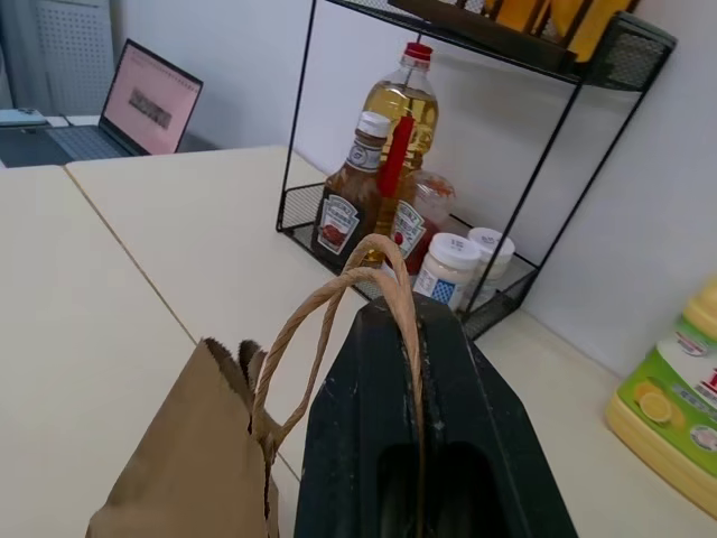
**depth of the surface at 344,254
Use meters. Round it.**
about 0.55m

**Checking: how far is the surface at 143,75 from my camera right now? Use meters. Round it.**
about 1.01m

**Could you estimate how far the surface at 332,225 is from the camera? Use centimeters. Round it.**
about 55cm

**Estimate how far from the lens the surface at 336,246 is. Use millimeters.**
about 549mm

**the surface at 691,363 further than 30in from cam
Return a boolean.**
false

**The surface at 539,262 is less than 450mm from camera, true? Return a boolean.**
false

